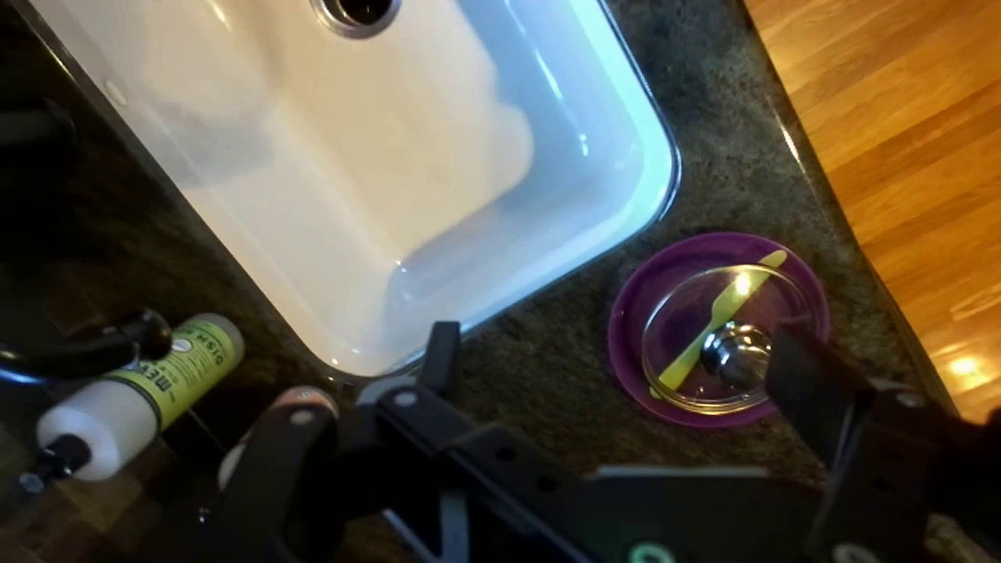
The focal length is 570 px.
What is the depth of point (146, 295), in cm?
57.5
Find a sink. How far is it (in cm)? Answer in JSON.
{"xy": [594, 195], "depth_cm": 60.8}
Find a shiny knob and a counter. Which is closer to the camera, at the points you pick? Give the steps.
Shiny knob: at (737, 355), depth: about 48.1 cm
Counter: at (540, 376), depth: about 55.1 cm
Compare the depths: 48.1 < 55.1
Closer: shiny knob
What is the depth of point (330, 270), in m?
0.678
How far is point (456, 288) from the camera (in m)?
0.654
